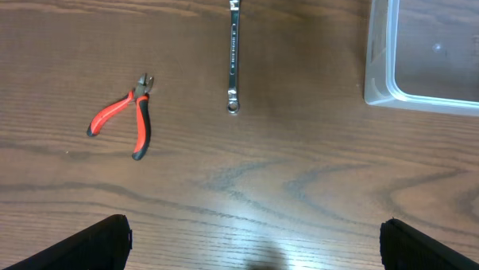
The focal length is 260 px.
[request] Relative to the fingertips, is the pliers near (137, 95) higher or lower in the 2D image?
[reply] Higher
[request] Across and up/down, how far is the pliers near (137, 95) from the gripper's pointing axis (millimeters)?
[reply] 156 millimeters to the left, then 24 millimeters down
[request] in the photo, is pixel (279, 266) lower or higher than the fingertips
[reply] Lower
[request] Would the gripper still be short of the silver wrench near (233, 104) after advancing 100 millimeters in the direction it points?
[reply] Yes
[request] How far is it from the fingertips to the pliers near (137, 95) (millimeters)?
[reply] Roughly 300 millimeters
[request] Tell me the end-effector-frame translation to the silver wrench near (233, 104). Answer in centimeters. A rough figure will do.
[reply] 3 centimeters to the left, then 3 centimeters down, then 25 centimeters forward
